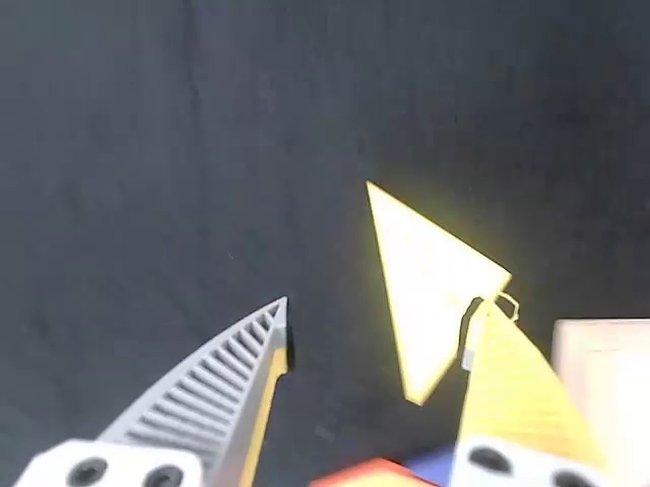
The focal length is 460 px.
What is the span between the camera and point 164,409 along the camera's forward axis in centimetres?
8.6

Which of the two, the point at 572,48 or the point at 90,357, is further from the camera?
the point at 90,357

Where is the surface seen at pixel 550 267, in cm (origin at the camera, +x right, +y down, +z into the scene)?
(10.0, 1.2, 19.6)

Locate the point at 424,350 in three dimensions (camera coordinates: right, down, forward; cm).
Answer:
(4.8, 4.9, 20.1)

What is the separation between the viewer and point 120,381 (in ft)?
0.702

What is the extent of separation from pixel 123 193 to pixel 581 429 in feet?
0.619

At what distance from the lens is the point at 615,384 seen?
7.22 inches

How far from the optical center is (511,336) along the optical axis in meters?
0.111

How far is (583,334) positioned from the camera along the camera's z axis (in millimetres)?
182

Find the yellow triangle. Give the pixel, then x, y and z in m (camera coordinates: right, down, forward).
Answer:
(433, 280), at (0.051, 0.018, 0.196)

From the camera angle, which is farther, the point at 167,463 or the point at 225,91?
the point at 225,91

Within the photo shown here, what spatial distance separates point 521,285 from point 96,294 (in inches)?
7.36

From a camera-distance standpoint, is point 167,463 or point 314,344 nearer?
point 167,463

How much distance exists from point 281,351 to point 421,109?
0.423 ft

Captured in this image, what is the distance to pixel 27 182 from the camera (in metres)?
0.206

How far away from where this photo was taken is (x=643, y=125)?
0.186 metres

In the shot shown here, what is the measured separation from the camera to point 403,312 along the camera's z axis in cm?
19.9

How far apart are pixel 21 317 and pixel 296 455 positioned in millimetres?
140
